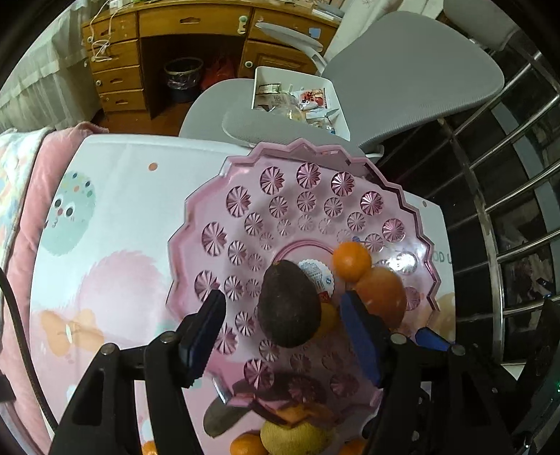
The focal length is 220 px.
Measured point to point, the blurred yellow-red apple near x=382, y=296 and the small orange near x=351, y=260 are 5.3 centimeters apart.
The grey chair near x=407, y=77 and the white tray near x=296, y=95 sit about 37.8 centimeters from each other.
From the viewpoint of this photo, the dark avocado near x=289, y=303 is 16.8 centimeters away.
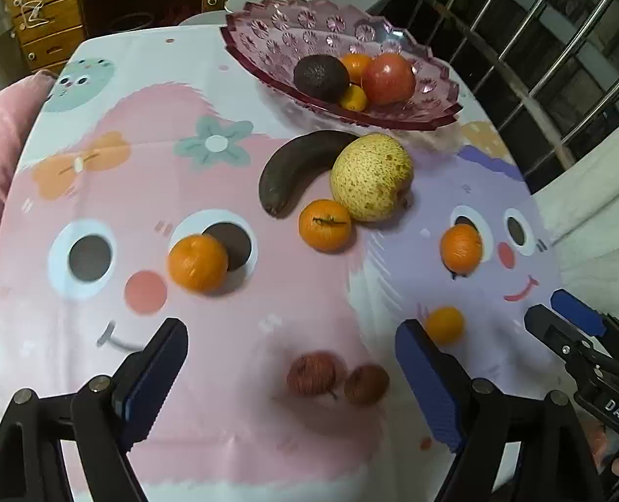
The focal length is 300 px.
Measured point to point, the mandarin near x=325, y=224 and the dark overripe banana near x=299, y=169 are 5.6 centimeters apart.
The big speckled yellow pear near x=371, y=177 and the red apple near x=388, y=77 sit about 14.5 centimeters from each other.
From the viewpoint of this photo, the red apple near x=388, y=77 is 26.8 centimeters away.
